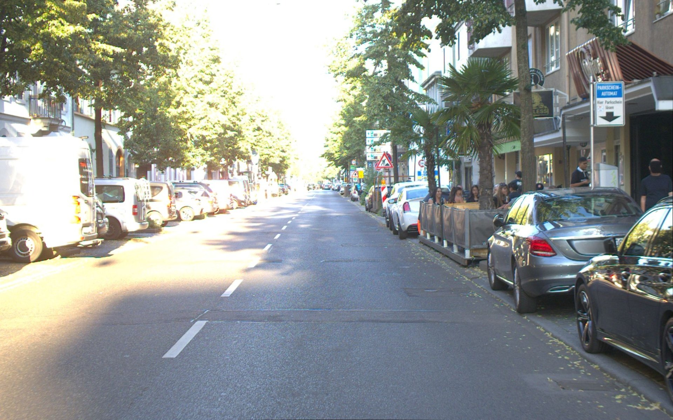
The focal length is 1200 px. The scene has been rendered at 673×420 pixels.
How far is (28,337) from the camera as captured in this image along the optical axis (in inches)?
505

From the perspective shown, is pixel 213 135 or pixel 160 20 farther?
pixel 213 135

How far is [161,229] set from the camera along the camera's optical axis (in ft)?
135

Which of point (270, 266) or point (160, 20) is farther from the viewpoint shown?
point (160, 20)

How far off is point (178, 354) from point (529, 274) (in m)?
5.08

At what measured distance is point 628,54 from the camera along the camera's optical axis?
23.8 meters

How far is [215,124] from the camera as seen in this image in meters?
65.4

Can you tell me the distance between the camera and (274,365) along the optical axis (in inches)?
410

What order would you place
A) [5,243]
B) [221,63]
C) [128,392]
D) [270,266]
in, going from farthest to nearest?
[221,63]
[270,266]
[5,243]
[128,392]

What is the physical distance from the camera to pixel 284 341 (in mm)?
12110

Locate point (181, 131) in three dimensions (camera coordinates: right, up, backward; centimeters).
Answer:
(-713, 346, -5617)

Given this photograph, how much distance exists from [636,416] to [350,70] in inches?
1922

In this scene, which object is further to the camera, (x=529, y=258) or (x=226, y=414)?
(x=529, y=258)

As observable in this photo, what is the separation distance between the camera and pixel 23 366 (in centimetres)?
1062

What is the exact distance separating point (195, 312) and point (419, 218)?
64.8 feet

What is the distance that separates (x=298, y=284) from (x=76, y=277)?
185 inches

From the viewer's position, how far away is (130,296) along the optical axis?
1738cm

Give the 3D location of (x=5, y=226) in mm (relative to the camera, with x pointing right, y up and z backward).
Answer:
(-6023, -389, -21975)

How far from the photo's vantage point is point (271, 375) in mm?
9858

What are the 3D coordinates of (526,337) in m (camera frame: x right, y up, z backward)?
(2.04, -1.39, -12.75)

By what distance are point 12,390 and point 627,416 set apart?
4651 mm

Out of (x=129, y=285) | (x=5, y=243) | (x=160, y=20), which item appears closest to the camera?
(x=129, y=285)

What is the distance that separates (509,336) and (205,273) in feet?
32.5
